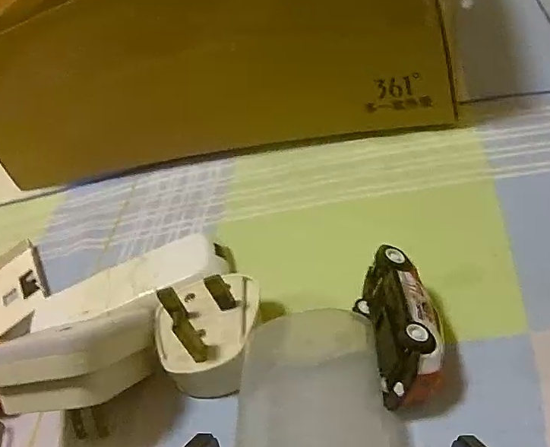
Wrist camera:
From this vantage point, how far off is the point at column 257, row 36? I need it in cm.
29.5 cm.
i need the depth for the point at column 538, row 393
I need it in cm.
18.0 cm.
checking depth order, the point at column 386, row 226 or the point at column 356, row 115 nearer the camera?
The point at column 386, row 226.
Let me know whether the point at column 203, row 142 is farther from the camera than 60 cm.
No.
